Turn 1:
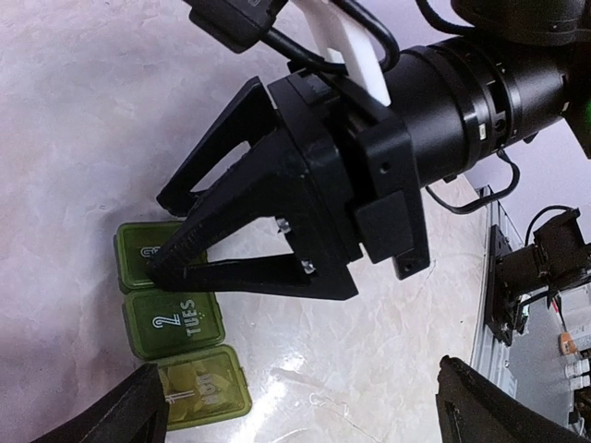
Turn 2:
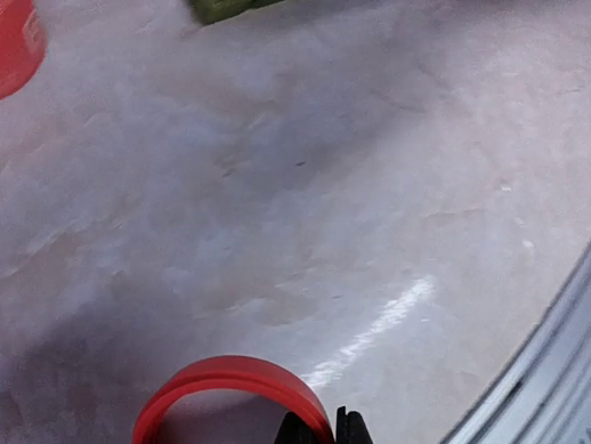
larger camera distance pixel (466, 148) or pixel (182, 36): pixel (466, 148)
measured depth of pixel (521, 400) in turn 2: 201 millimeters
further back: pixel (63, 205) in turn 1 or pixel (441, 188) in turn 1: pixel (441, 188) in turn 1
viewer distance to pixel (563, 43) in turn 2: 310 millimeters
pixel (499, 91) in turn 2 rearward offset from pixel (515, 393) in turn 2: 51 millimeters
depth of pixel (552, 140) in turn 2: 262 millimeters
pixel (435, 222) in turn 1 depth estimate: 343 millimeters
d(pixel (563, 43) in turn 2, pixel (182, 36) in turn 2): 355 millimeters
